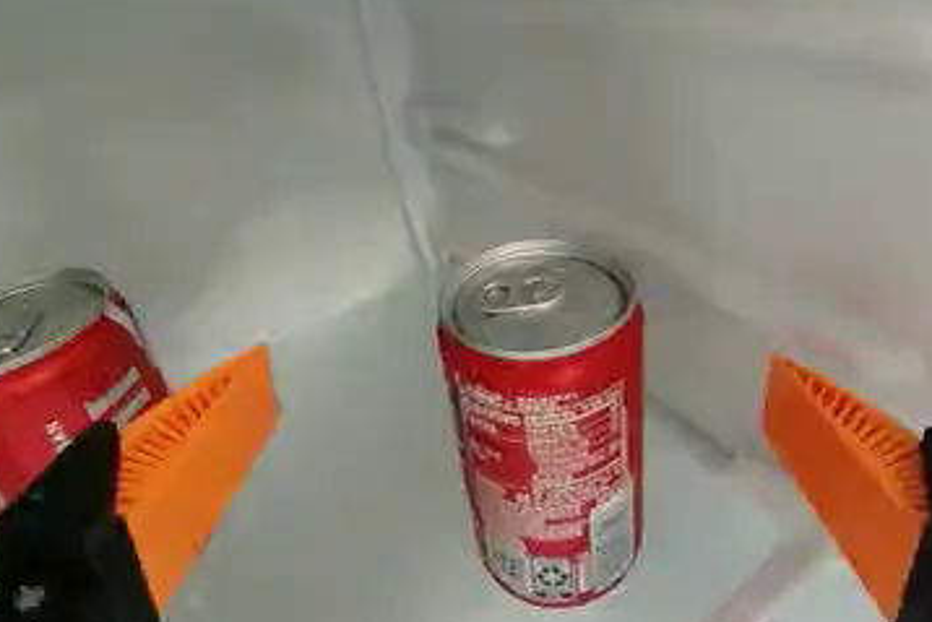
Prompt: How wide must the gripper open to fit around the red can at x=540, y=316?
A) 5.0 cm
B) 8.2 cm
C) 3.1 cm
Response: A) 5.0 cm

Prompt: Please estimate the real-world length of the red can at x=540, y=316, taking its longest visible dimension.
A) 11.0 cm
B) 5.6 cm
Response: A) 11.0 cm

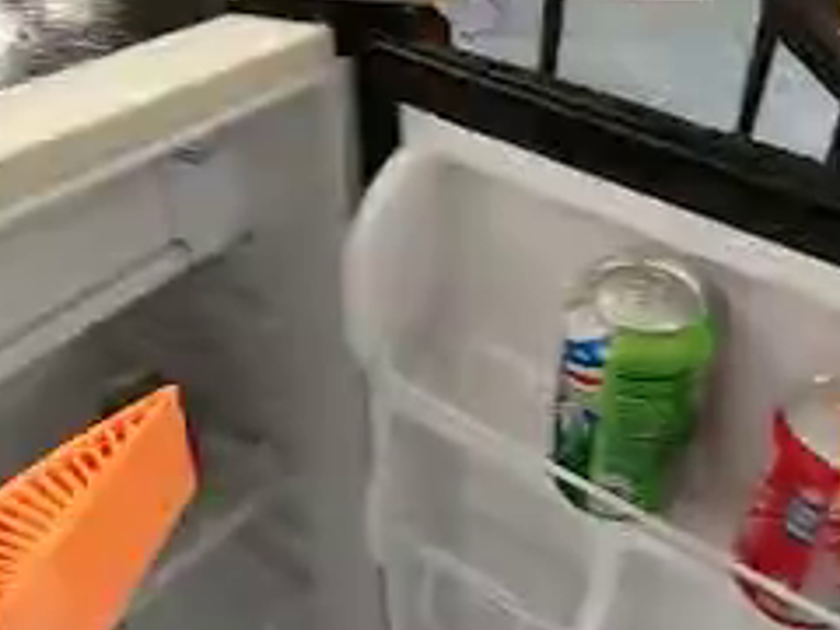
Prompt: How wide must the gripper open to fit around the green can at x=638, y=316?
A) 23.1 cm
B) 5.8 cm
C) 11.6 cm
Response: B) 5.8 cm

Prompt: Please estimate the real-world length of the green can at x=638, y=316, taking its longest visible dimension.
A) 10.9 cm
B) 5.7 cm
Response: A) 10.9 cm

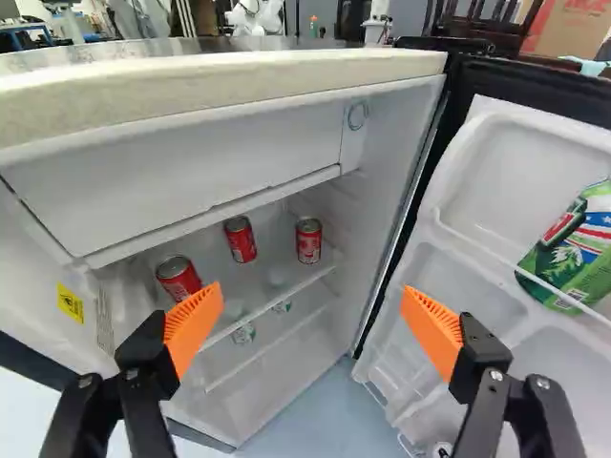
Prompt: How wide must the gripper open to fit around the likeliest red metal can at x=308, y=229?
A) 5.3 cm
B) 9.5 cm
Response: A) 5.3 cm

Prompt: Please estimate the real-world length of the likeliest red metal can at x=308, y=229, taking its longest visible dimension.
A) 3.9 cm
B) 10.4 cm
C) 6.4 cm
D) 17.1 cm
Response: B) 10.4 cm

